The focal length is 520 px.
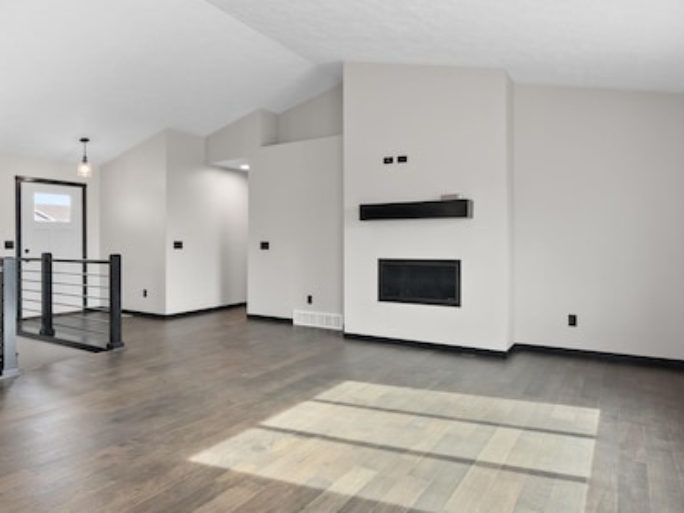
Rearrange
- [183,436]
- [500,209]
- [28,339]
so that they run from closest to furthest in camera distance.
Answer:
[183,436] < [500,209] < [28,339]

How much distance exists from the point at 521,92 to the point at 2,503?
18.1 feet

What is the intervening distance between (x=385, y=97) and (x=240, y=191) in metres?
3.87

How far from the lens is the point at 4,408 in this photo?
3.53 metres

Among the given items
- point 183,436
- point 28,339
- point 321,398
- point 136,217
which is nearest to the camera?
point 183,436

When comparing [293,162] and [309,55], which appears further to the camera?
[293,162]

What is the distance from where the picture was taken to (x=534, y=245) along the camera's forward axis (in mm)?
5514

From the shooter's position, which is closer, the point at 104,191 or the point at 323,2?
the point at 323,2

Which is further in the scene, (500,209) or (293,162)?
(293,162)

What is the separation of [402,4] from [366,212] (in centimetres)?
242

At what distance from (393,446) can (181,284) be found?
5.56m

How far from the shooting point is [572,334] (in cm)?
538

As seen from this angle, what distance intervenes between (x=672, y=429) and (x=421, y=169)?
3.36 meters

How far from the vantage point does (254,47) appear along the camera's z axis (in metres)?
5.78

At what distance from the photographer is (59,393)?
154 inches

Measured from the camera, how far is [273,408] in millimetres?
3623

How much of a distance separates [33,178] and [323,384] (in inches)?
231

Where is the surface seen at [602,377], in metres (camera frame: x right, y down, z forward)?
(2.25, 1.05, 4.60)

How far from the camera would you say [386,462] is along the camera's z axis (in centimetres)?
279

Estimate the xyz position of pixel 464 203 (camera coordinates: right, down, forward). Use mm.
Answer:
(1240, -538, 5330)

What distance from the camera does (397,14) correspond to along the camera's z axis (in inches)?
168

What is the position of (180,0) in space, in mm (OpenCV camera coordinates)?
(-1487, -2342, 4671)

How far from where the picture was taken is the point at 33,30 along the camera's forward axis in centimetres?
461
